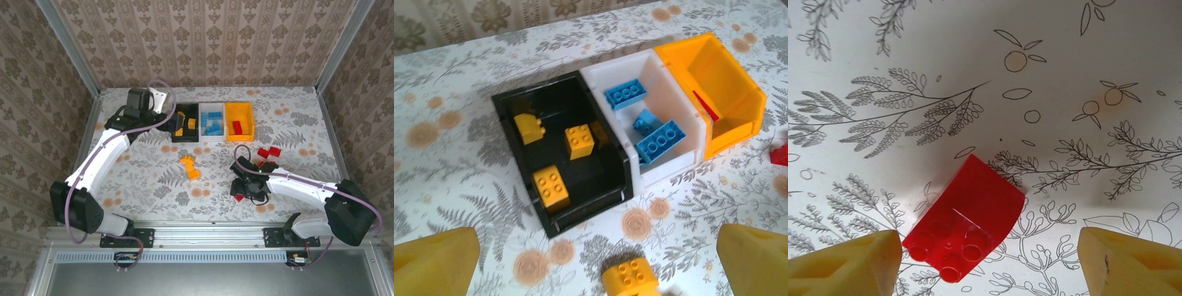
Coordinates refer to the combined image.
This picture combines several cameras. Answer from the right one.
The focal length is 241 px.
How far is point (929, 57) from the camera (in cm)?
9.6
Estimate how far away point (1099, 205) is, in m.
0.108
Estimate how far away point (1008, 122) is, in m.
0.101
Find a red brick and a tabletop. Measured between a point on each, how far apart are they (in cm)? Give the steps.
Red brick: at (966, 225), depth ≈ 10.1 cm
Tabletop: at (911, 49), depth ≈ 9.6 cm
Offset in the image plane ≈ 7.5 cm
Depth offset = 10.1 − 9.6 = 0.5 cm
Distance = √(offset in the image plane² + depth offset²) = √(7.5² + 0.5²) = 7.5 cm
